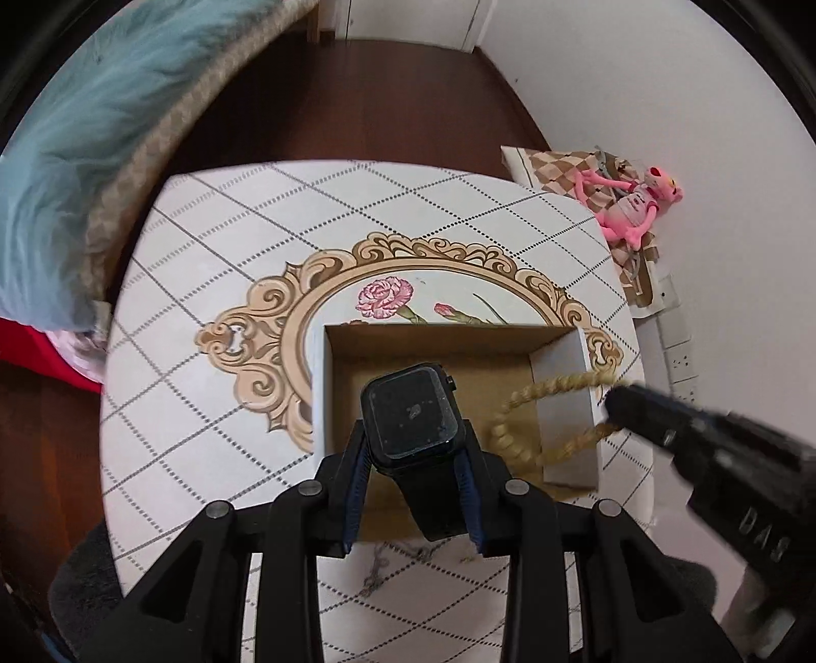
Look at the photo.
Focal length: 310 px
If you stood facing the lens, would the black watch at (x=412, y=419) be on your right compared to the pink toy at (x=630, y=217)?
yes
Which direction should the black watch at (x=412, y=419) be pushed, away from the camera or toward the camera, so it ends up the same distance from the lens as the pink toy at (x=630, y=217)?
away from the camera
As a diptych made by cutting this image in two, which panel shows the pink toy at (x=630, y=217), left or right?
right
